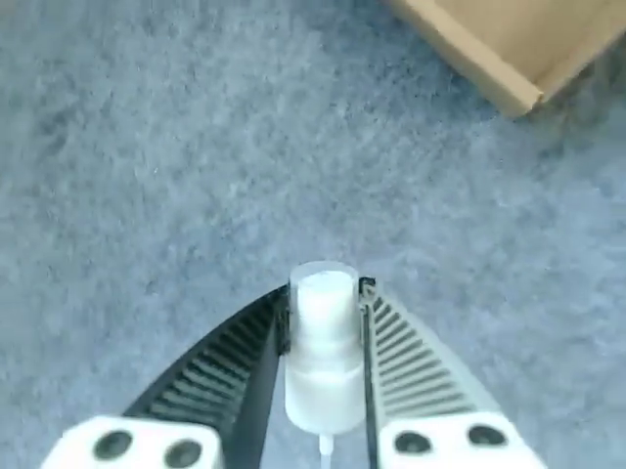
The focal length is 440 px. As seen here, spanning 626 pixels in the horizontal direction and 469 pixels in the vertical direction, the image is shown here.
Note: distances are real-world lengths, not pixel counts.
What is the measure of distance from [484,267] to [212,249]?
0.12 metres

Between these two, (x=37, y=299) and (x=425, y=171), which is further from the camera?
(x=37, y=299)

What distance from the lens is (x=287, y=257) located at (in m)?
0.20

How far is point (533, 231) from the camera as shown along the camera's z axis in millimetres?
172

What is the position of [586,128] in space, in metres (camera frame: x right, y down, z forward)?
(0.099, -0.038, 0.160)

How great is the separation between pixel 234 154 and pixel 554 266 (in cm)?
13.9

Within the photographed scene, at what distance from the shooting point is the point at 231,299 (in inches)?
8.31

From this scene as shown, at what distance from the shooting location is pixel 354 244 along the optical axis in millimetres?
190

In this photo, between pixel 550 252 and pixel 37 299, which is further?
pixel 37 299

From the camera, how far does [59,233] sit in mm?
227

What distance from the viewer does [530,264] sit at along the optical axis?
17.5cm

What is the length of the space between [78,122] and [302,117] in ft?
0.36

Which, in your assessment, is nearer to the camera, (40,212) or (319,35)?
(319,35)

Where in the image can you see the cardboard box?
[508,58]

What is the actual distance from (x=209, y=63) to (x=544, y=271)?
0.16 m

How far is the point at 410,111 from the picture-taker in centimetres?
17.3

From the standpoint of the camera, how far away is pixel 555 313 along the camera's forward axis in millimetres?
177

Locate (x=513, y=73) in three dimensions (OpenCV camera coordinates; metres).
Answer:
(0.056, -0.045, 0.124)
